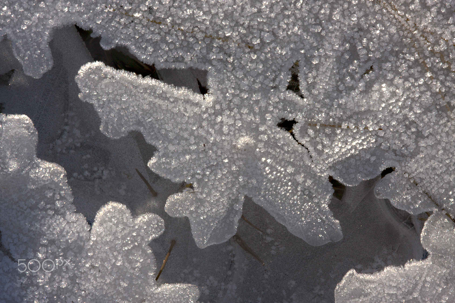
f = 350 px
Measure how far the thin brown stem at pixel (165, 259) and point (62, 220) are from each other. About 30 millimeters
Report the depth value at the thin brown stem at pixel (165, 259). About 101 millimeters
Looking at this photo, what's the depth of point (285, 203)? About 91 millimeters
Please compute the straight-line distance between point (4, 8) and point (379, 14). About 97 millimeters
From this vantage point, how far off is point (379, 14)? About 87 millimeters
